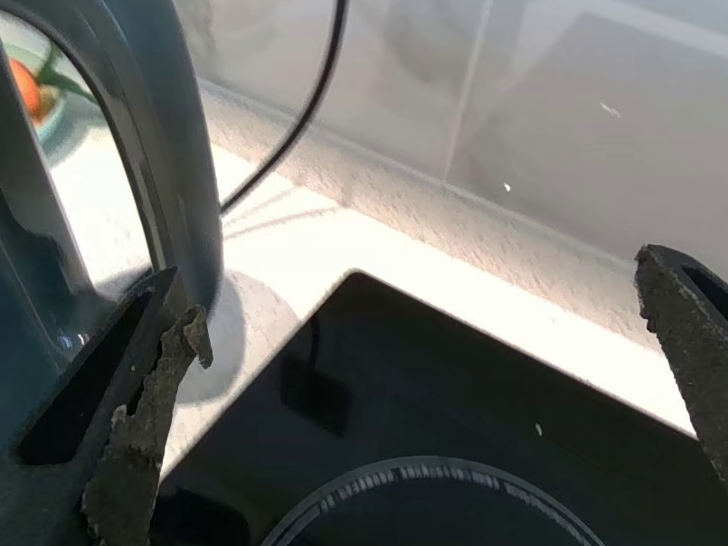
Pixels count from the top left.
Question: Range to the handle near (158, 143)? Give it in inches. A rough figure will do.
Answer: approx. 7 in

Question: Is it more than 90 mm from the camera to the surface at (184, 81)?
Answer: yep

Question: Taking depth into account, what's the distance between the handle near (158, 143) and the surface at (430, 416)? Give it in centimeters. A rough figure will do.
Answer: approx. 20 cm

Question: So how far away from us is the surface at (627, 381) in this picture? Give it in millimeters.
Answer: approx. 341 mm

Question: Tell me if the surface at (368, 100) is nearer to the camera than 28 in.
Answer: yep

